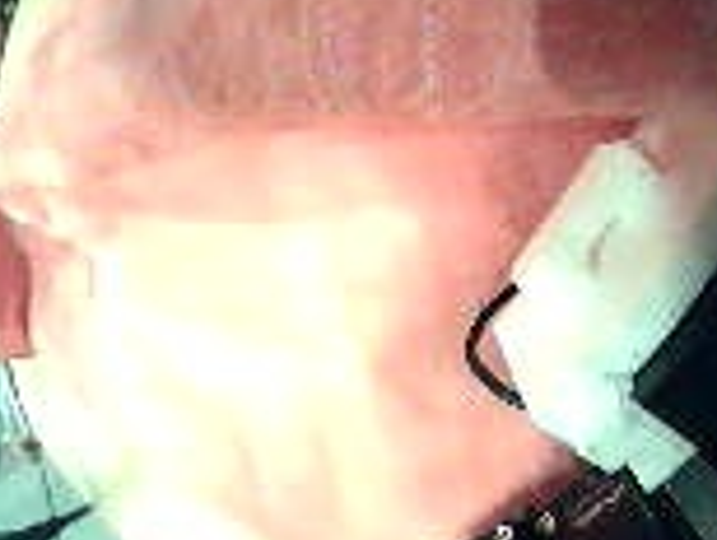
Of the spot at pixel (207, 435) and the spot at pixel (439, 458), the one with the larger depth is the spot at pixel (207, 435).
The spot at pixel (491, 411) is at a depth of 93 millimeters.
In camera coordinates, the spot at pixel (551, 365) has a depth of 56 millimeters.
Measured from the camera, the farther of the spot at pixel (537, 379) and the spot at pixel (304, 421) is the spot at pixel (304, 421).
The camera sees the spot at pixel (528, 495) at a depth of 90 millimeters.
